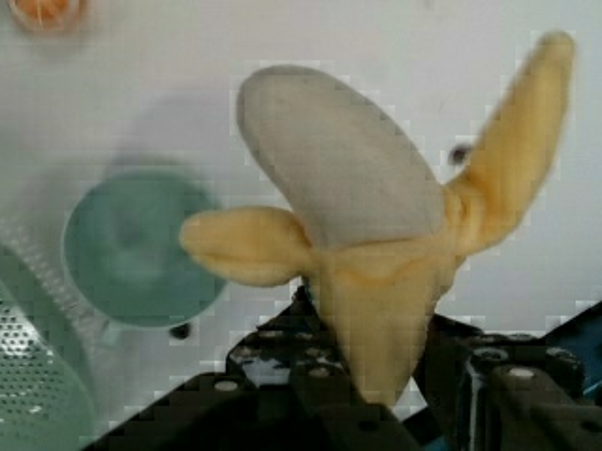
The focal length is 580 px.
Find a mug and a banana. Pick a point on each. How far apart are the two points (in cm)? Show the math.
Mug: pixel (134, 248), depth: about 44.6 cm
Banana: pixel (364, 254), depth: about 16.4 cm
Gap in the image plane: about 12.0 cm
Depth gap = 44.6 - 16.4 = 28.2 cm
Distance = sqrt(gap in the image plane^2 + depth gap^2) = sqrt(12.0^2 + 28.2^2) = 30.6 cm
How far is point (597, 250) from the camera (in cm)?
45.7
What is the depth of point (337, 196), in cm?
16.4
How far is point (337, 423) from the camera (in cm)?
8.7
